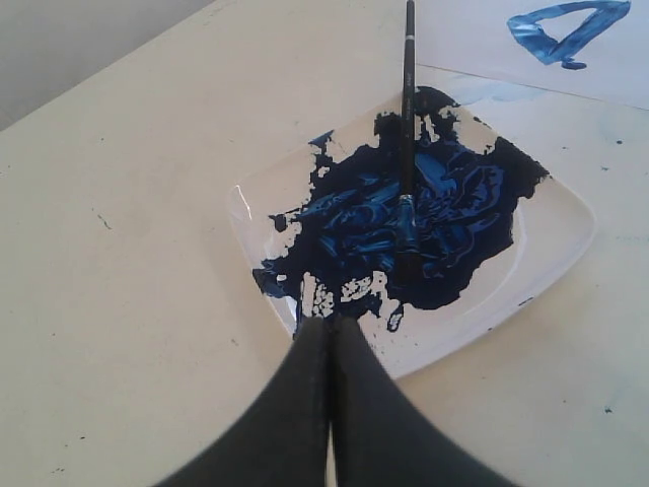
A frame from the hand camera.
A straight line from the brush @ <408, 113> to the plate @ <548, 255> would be 7.4 in long.
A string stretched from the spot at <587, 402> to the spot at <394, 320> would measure 5.0 in.
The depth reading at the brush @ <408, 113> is 18.7 in.
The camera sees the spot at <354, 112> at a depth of 20.5 in.
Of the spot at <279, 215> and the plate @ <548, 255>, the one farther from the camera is the spot at <279, 215>.
